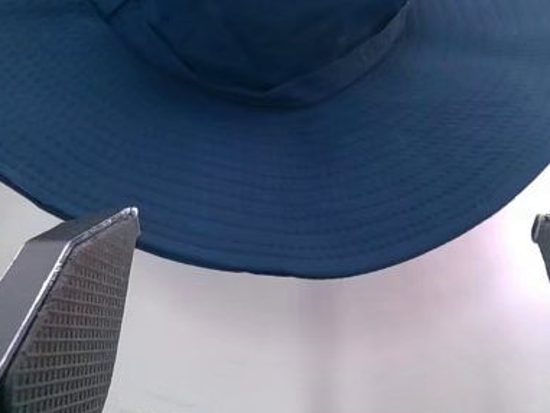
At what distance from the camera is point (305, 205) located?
0.181 metres

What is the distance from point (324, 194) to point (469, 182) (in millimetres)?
47

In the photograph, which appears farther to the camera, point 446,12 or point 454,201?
point 446,12

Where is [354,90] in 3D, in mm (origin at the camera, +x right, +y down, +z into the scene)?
(30, -44, 216)

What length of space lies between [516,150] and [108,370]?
6.20 inches

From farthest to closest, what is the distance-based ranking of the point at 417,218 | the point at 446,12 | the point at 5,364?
the point at 446,12
the point at 417,218
the point at 5,364

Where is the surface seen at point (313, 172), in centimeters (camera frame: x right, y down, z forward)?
(1.3, -1.1, 19.0)

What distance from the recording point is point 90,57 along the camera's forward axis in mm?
193

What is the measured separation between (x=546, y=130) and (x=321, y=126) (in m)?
0.077

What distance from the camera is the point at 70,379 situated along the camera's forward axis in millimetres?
71

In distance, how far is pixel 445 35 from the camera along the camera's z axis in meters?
0.231

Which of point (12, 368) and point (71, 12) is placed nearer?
point (12, 368)

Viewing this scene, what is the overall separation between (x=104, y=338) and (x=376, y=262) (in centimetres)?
9.9

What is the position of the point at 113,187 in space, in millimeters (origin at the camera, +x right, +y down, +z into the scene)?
(-48, -6, 166)

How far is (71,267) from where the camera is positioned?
72 millimetres

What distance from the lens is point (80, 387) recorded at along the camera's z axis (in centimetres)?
7.4

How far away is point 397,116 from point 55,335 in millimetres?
164

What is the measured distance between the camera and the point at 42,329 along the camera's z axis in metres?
0.064

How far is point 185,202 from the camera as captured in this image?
0.557 feet

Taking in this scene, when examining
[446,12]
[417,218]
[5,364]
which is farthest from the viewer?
[446,12]

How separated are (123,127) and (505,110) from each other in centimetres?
13.5

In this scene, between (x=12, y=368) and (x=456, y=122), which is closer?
(x=12, y=368)

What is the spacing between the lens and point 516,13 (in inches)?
9.30
